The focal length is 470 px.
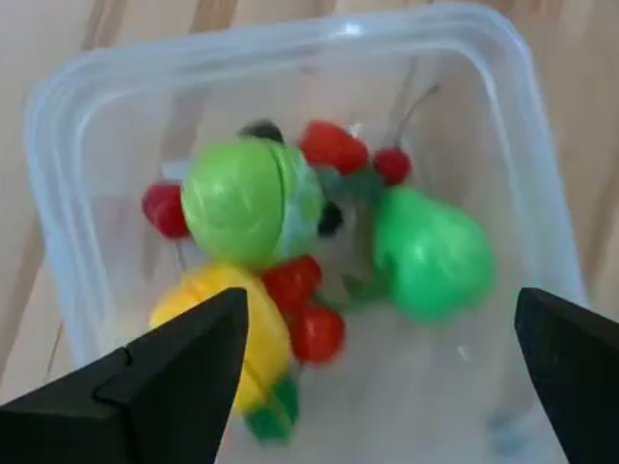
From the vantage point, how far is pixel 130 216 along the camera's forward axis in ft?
0.692

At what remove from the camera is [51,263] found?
0.675ft

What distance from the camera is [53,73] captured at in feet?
0.684

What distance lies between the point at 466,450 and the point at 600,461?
0.173 m

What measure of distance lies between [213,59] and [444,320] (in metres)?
0.164

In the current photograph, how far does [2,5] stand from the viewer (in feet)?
0.676

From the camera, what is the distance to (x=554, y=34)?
244 mm

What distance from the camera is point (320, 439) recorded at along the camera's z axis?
219 millimetres

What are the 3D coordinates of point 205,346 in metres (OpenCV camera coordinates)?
(-0.017, 0.019, 0.082)

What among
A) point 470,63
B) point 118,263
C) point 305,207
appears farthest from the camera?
point 470,63

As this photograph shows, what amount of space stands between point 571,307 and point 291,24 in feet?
0.609

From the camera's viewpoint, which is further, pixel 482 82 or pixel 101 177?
pixel 482 82

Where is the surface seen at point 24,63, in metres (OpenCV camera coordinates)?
(-0.119, -0.071, 0.207)

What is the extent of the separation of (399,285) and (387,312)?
0.124 feet

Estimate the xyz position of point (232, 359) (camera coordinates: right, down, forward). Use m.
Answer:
(-0.015, 0.025, 0.095)

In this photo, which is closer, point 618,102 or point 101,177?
point 101,177

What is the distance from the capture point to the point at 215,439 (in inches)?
3.51

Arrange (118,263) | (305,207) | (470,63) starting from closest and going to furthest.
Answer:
1. (305,207)
2. (118,263)
3. (470,63)

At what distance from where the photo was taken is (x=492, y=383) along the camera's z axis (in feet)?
0.759

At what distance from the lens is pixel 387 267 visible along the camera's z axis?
19.4 cm

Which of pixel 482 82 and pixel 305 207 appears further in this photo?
pixel 482 82

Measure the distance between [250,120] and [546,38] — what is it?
0.165 meters

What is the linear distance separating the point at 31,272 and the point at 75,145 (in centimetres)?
5.6
